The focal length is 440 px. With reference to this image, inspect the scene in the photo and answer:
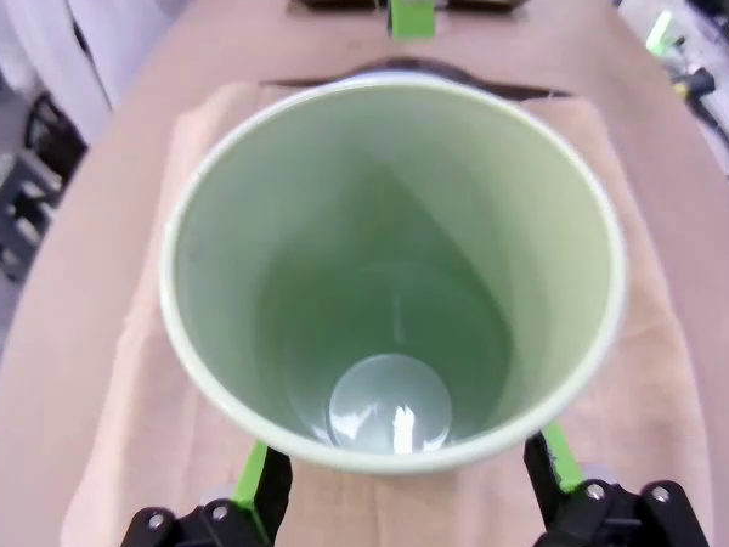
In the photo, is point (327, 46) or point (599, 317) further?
point (327, 46)

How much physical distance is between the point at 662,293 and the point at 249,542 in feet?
0.800

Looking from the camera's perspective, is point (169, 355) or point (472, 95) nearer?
point (472, 95)

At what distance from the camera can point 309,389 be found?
0.160 m

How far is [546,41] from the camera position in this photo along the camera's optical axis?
410 millimetres

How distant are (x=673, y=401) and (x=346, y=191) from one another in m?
0.202

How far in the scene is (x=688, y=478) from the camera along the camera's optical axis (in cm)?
16.4

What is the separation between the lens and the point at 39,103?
1.416 m

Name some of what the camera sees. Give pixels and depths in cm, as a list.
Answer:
- cup (393, 268): 14.4 cm

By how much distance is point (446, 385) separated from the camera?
17.9cm

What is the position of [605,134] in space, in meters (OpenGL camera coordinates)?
(0.177, 0.104, -0.282)

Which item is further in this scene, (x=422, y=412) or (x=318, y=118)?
(x=422, y=412)

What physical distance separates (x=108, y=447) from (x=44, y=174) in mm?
1693

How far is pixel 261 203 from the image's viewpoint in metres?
0.102

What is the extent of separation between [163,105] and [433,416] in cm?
37.1

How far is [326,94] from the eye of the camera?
92mm

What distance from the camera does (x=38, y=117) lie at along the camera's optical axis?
1.425 m

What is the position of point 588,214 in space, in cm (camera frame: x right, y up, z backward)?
(4.3, 1.2, -7.8)
